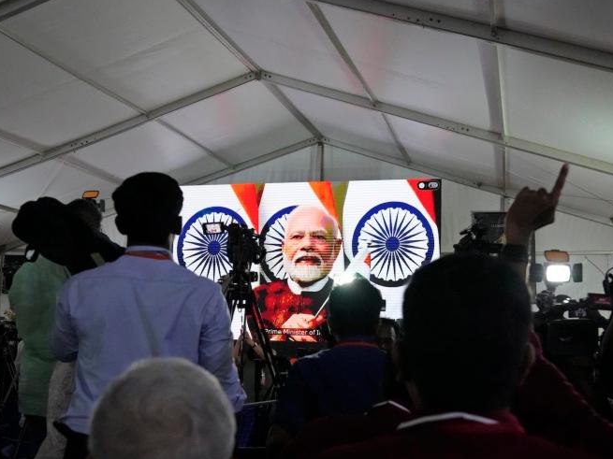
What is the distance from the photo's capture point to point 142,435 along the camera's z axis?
0.77 m

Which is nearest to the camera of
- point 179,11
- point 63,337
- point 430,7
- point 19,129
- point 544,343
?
point 63,337

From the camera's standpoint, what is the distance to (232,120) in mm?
8880

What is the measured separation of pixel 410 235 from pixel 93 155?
13.2 ft

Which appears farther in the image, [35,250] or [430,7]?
[430,7]

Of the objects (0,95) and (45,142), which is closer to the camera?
(0,95)

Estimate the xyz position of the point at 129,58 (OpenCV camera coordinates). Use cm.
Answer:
(-172, -166, 684)

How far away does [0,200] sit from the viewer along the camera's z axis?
9.00 metres

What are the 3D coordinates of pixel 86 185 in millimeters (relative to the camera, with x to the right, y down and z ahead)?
(-2957, -588, 9344)

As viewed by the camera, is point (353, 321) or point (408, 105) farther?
point (408, 105)

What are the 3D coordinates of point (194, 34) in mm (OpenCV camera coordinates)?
(-1088, -1889, 6813)

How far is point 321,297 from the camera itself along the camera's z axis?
792 cm

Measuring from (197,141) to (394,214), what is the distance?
115 inches

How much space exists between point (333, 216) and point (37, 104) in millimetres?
3432

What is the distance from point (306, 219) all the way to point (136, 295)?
21.6ft

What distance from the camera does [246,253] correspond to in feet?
11.3

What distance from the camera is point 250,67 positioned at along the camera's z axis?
779cm

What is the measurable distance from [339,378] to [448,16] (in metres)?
3.58

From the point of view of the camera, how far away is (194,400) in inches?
31.1

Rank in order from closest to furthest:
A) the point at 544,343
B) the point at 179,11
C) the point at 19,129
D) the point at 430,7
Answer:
the point at 544,343 → the point at 430,7 → the point at 179,11 → the point at 19,129

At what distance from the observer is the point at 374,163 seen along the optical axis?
9.80 meters

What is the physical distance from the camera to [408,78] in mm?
6281

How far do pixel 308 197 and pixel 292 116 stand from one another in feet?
4.73
